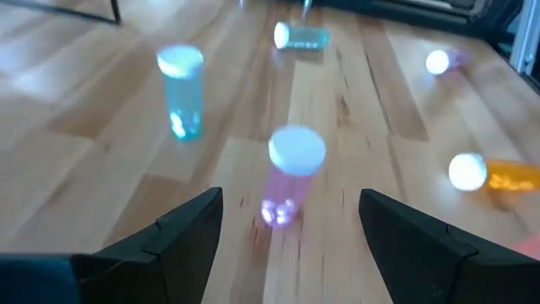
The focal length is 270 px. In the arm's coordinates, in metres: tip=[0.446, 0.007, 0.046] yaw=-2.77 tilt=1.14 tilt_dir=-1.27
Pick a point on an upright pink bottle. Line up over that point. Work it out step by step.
Upright pink bottle: at (291, 172)
Spot straight below the gripper: (274, 266)
Gap right in the picture ≈ -0.001 m
Gap up in the picture ≈ 0.017 m
Picture right, in the arm's axes = (cos(yaw), sin(yaw)) = (cos(-2.77), sin(-2.77)) = (-0.932, -0.363)
Picture up, in the arm's axes = (-sin(yaw), cos(yaw)) = (0.363, -0.932)
Move = gap right · picture right + gap up · picture up = -0.001 · (-0.932, -0.363) + 0.017 · (0.363, -0.932) = (0.007, -0.015) m
Target = tip + move = (0.446, 0.007) + (0.007, -0.015) = (0.453, -0.008) m
Length of the move = √(0.007² + (-0.015)²) = 0.017 m
Lined up before moving (within 0.02 m)? 0.017 < 0.02, so yes
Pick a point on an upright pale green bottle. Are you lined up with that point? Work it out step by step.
Upright pale green bottle: at (181, 91)
Spot straight below the gripper: (274, 266)
Gap right in the picture ≈ -0.066 m
Gap up in the picture ≈ 0.086 m
Picture right, in the arm's axes = (cos(yaw), sin(yaw)) = (cos(-2.77), sin(-2.77)) = (-0.932, -0.363)
Picture up, in the arm's axes = (-sin(yaw), cos(yaw)) = (0.363, -0.932)
Move = gap right · picture right + gap up · picture up = -0.066 · (-0.932, -0.363) + 0.086 · (0.363, -0.932) = (0.093, -0.056) m
Target = tip + move = (0.446, 0.007) + (0.093, -0.056) = (0.539, -0.049) m
Length of the move = √(0.093² + (-0.056)²) = 0.109 m
Lined up (within 0.02 m)? 0.109 ≥ 0.02, so no
